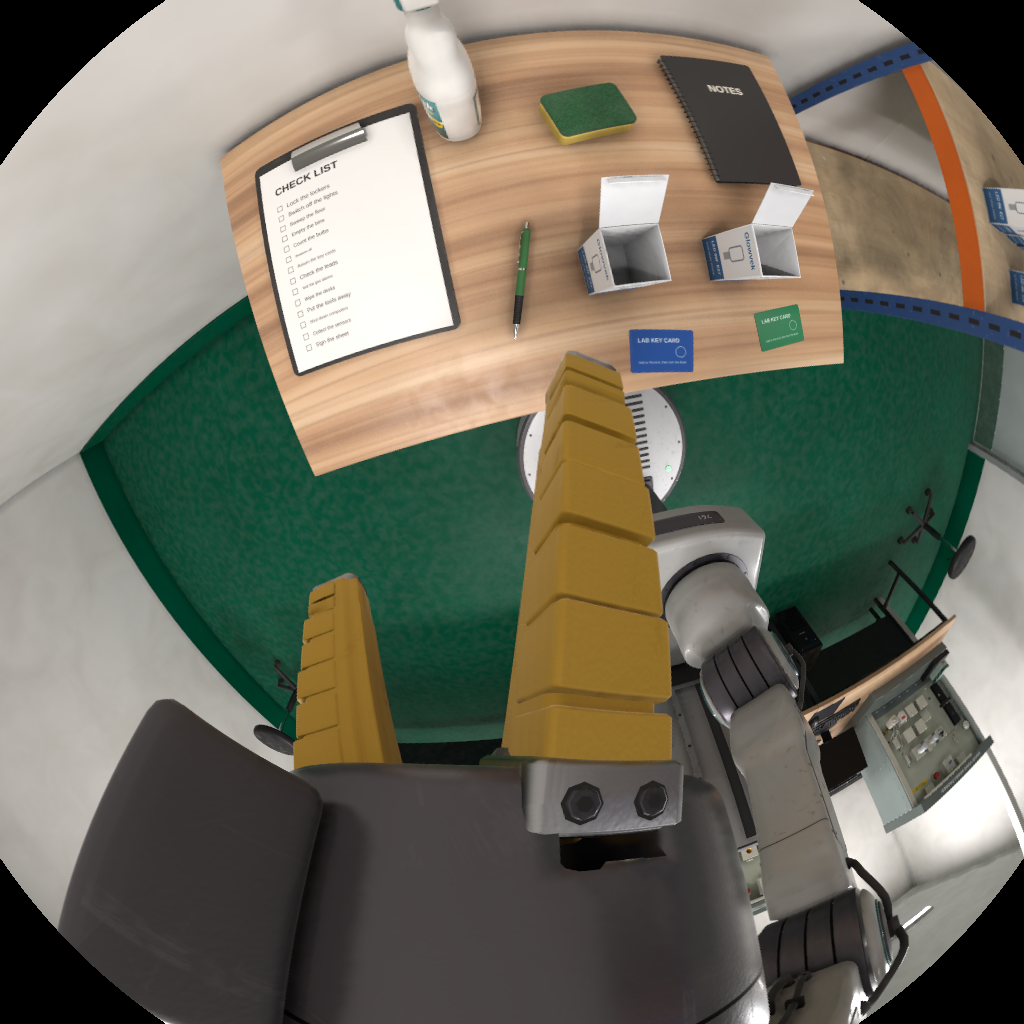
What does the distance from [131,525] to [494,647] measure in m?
2.463

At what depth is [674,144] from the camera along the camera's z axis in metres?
0.261

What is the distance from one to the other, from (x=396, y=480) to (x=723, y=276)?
135.0cm

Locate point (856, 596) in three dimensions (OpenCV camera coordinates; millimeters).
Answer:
(2572, 631, 1886)

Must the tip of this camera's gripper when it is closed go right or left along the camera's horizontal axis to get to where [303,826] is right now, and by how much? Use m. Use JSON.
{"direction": "left", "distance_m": 0.018}

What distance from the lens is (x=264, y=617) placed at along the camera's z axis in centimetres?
188.6

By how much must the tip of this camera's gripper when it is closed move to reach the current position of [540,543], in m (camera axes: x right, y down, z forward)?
(0.008, -0.014, -0.077)

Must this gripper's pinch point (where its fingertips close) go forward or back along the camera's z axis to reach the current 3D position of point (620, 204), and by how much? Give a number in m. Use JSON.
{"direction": "forward", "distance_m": 0.077}

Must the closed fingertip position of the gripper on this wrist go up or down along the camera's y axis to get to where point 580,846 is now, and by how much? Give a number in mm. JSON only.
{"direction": "down", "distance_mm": 32}

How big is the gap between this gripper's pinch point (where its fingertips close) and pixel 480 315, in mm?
344

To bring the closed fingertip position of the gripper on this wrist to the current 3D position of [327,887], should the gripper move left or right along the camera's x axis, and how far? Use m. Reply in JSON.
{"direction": "left", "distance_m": 0.016}

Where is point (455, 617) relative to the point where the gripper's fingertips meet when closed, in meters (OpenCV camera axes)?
(-0.284, 0.516, 1.685)

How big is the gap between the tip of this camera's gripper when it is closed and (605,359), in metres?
0.351

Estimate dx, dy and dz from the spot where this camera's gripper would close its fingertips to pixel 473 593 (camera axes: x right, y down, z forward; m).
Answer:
(-0.181, 0.370, 1.604)

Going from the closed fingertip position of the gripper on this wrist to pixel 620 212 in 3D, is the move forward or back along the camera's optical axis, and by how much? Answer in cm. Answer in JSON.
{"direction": "forward", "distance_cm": 8.7}

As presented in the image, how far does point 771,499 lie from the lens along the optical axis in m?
1.499

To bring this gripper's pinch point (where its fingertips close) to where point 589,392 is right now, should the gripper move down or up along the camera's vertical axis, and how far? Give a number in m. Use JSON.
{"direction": "up", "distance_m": 0.045}

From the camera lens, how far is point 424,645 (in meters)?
1.938

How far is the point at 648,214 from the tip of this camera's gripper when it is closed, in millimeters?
307

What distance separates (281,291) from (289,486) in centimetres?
133.2
